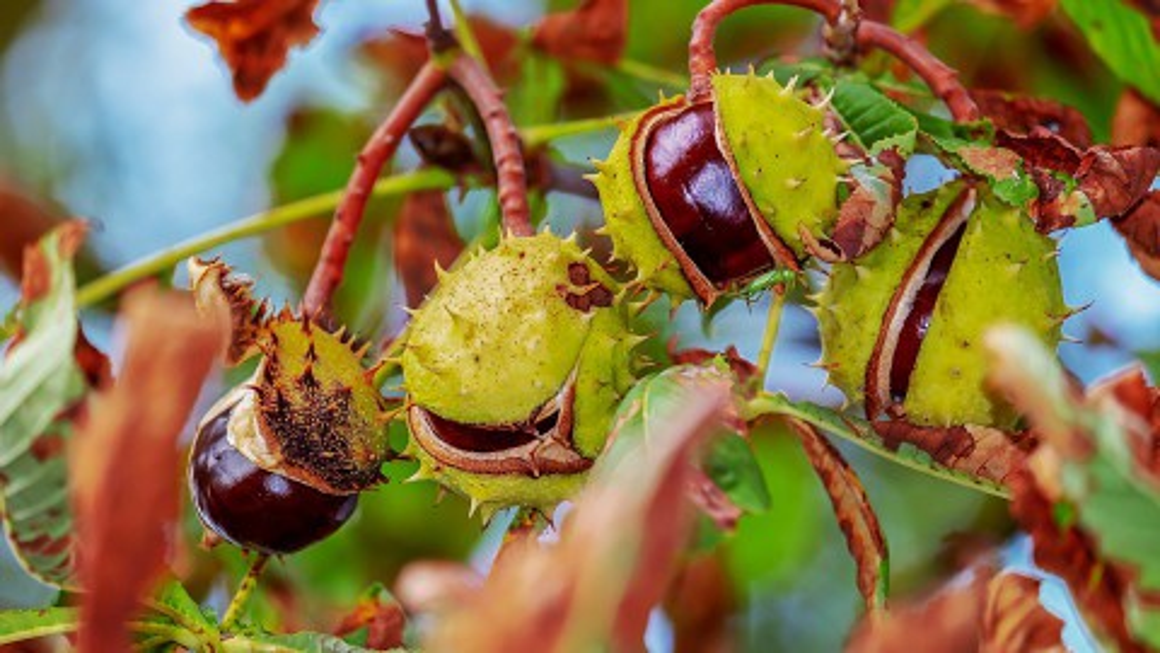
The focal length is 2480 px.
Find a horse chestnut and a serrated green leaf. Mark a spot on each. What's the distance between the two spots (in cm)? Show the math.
Horse chestnut: at (515, 373), depth ≈ 45.2 cm
Serrated green leaf: at (873, 117), depth ≈ 48.4 cm
Gap in the image plane ≈ 8.5 cm
Depth gap = 48.4 − 45.2 = 3.2 cm
Total distance = √(gap in the image plane² + depth gap²) = √(8.5² + 3.2²) = 9.1 cm
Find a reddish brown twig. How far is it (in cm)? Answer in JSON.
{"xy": [366, 185], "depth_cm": 52.1}
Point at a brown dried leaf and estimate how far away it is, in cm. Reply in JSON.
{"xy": [849, 513], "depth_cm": 46.7}
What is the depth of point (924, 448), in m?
0.450
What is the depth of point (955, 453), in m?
0.446
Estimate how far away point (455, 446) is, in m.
0.463
